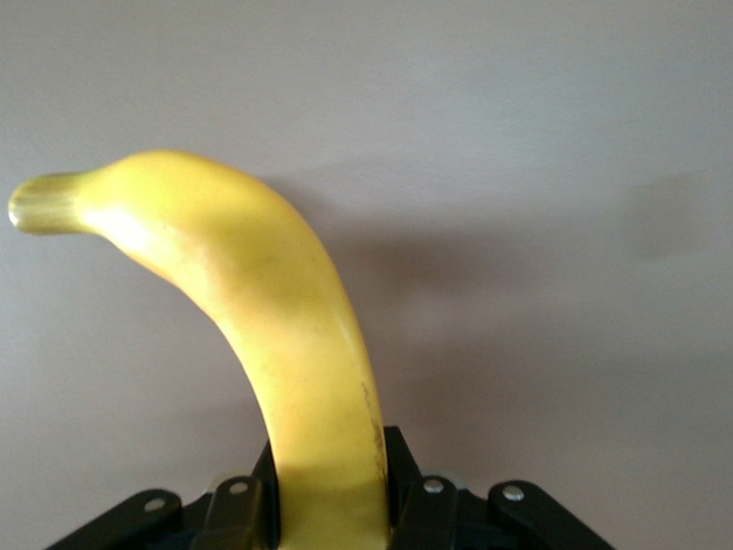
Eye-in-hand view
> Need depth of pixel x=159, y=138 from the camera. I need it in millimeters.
Around 183 millimeters.
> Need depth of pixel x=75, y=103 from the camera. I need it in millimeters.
Around 184 millimeters.
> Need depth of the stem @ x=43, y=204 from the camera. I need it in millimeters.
Around 115 millimeters.
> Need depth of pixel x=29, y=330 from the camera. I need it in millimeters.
Around 204 millimeters.
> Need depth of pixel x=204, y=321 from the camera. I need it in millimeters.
Around 195 millimeters.
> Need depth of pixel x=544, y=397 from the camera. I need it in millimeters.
Around 184 millimeters.
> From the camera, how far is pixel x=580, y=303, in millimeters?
Around 176 millimeters.
